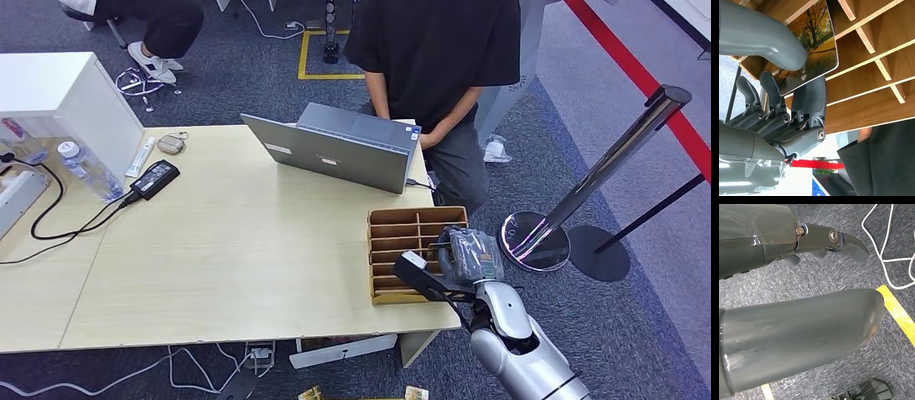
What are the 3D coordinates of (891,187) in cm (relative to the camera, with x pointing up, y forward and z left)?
(-30.7, 60.7, -25.3)

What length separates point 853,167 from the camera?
702 mm

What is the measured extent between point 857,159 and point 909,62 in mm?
630

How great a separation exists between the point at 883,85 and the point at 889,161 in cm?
58.1

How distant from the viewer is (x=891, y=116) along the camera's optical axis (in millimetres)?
154

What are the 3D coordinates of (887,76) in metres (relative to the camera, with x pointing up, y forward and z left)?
(0.016, 0.133, -0.052)

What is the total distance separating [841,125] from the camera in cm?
18.8

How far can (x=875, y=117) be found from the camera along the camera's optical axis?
0.540 feet

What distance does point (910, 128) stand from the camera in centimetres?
63.9

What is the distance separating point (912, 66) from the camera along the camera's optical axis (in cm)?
12.7

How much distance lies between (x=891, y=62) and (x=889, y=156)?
58.2cm

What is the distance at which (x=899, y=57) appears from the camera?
135mm

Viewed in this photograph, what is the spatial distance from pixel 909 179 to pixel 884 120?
1.842 ft

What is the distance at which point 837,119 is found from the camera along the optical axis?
194 mm

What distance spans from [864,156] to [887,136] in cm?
11.8

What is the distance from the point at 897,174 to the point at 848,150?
0.187m

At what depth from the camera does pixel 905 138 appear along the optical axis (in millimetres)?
632

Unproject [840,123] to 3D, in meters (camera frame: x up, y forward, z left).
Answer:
(-0.027, 0.189, -0.025)
